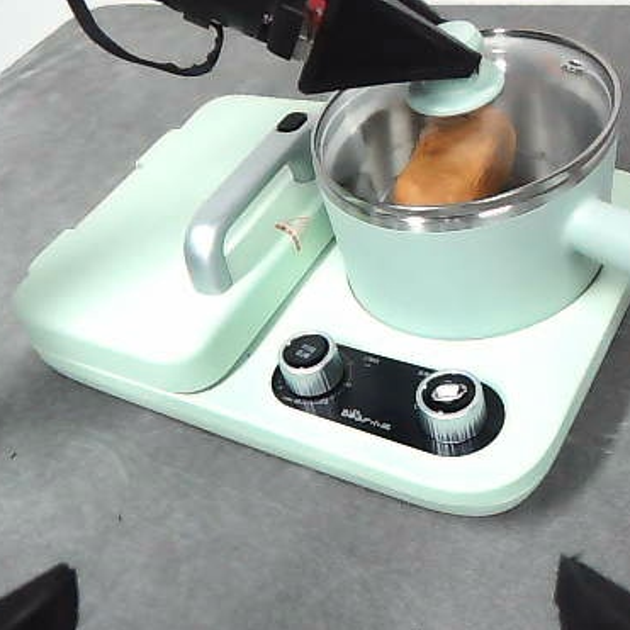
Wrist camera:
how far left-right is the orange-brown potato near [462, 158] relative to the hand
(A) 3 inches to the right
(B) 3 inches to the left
A
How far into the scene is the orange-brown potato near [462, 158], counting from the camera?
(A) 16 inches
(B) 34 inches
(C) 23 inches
A
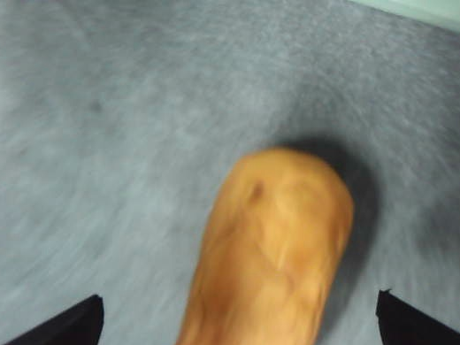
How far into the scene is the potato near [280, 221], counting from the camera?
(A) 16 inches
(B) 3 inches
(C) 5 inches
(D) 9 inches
C
